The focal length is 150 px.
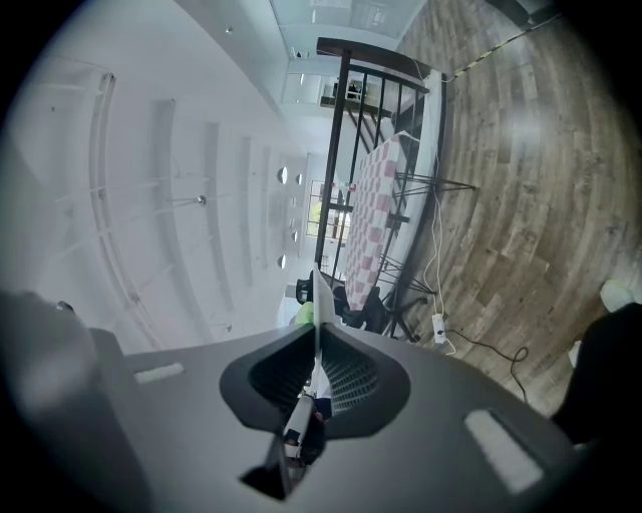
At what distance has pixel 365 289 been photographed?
999mm

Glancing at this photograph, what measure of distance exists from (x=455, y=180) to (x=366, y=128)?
2.162 metres

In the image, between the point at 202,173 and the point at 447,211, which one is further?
the point at 202,173

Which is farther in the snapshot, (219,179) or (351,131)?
(219,179)

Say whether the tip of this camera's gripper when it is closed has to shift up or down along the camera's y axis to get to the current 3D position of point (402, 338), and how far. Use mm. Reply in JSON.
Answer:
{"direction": "down", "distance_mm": 924}

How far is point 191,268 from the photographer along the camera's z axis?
9.345 ft

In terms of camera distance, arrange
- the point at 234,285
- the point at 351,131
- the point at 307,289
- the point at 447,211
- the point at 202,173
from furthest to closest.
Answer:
the point at 234,285 > the point at 202,173 > the point at 351,131 > the point at 307,289 > the point at 447,211

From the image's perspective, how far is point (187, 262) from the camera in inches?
106.74

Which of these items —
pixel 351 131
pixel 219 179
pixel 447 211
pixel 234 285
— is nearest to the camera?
pixel 447 211

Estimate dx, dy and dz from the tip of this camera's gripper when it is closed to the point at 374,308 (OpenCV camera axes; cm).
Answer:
(47.0, 42.8, 115.2)

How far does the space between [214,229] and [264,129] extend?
124.79 inches

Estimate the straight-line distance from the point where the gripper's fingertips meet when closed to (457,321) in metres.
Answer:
1.354

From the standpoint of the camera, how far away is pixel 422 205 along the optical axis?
1.376 meters

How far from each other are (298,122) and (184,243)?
13.572 feet

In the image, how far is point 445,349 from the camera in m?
0.892

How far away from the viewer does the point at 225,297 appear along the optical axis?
13.444 feet

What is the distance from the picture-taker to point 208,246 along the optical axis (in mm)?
3409

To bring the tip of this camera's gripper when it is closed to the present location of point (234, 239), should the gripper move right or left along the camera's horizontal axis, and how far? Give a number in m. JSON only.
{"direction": "left", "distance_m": 2.808}

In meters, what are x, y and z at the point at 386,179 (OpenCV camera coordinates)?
(0.344, -0.394, 0.728)

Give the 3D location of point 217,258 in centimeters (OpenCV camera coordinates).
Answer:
(-295.8, 12.3, 380.1)

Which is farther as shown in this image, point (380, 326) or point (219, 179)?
point (219, 179)

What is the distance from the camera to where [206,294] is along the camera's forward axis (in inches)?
132.40

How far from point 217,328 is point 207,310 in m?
0.705

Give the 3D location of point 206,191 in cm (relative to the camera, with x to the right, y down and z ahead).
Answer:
(-286.3, -153.1, 307.6)

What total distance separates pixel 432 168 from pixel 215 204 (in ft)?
15.065

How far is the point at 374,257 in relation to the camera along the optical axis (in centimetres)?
90.6

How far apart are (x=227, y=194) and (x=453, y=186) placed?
491.4cm
